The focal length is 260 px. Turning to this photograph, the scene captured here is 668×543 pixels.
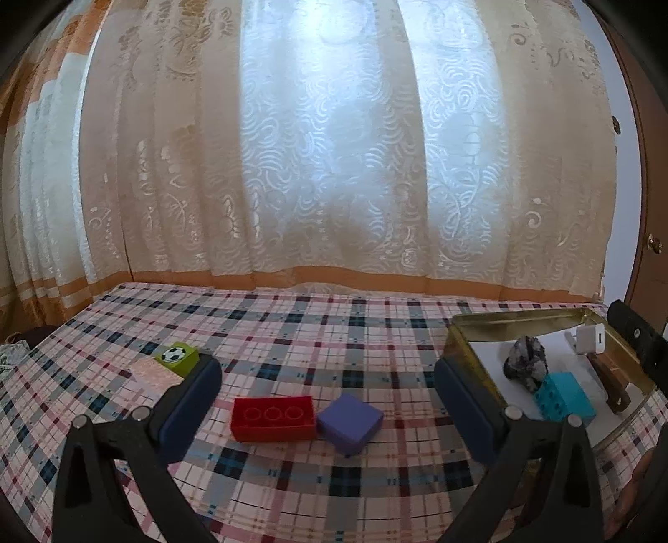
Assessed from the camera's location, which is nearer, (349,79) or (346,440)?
(346,440)

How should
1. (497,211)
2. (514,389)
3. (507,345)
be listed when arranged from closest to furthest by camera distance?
1. (514,389)
2. (507,345)
3. (497,211)

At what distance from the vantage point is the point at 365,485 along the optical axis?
0.13 m

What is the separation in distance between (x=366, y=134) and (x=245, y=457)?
1.279ft

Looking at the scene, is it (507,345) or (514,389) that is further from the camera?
(507,345)

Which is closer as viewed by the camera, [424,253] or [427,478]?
[427,478]

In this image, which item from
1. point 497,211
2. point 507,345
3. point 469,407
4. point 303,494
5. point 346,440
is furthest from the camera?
point 497,211

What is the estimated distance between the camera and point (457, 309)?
358 millimetres

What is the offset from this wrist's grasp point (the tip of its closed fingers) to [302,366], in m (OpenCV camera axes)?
(-0.025, 0.049, 0.123)

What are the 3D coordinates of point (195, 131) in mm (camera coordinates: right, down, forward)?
(-208, -244, 311)

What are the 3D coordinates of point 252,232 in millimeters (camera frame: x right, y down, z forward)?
(-115, -82, 380)

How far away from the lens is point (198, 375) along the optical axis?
0.09m

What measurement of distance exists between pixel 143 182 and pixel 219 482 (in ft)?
1.58

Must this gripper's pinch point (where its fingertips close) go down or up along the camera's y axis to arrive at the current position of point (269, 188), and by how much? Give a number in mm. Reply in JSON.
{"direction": "up", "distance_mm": 177}

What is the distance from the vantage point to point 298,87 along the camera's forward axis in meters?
0.30

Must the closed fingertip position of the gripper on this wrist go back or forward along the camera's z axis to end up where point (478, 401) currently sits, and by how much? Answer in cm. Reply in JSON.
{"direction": "back", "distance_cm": 6.1}

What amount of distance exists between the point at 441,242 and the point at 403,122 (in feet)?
0.62

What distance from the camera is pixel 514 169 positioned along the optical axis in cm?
29.0

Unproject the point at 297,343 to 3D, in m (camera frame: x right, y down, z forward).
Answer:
(-0.034, 0.067, 0.290)

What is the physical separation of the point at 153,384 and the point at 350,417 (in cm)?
15.9

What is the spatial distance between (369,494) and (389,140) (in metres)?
0.38

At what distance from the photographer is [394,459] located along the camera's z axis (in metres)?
0.15

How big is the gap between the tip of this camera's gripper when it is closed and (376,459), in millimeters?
102

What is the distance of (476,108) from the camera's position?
25.1 cm

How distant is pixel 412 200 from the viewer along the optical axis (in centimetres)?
33.1

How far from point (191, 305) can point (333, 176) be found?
303 mm

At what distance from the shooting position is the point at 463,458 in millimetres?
141
